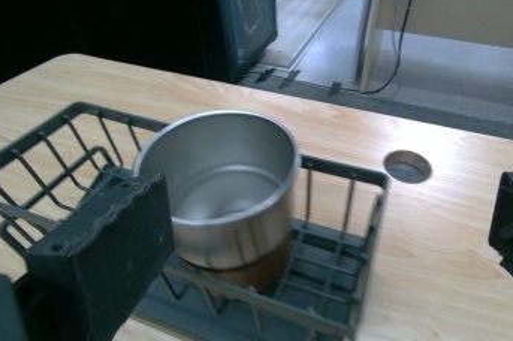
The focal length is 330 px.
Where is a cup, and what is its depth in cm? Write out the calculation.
Location: (222, 187)
Endpoints: (191, 117), (268, 252)
Size in pixels = sqrt((268 - 191)^2 + (252 - 117)^2) = 155 px
True size ≈ 8.6 cm
Distance = focal length * true size / size in pixels = 330 * 8.6 / 155 = 18.3 cm
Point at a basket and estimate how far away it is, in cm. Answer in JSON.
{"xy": [338, 281], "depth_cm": 21.9}
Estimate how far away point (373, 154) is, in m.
0.353
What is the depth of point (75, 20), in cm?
116.0
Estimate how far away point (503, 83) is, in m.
1.820
